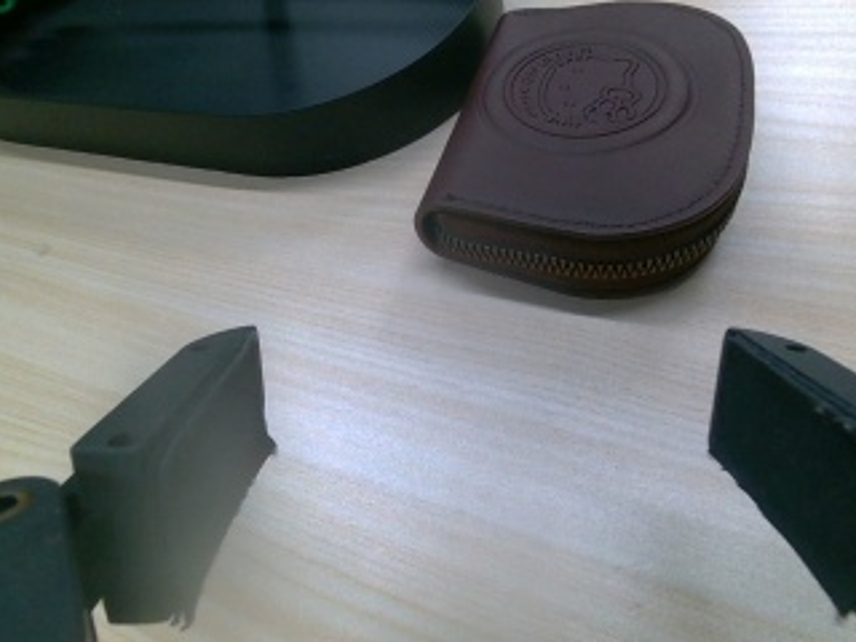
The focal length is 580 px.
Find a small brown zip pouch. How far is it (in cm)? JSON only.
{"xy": [597, 140], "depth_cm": 16.3}
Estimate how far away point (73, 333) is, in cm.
19.8
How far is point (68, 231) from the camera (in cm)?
22.9
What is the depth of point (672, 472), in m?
0.138
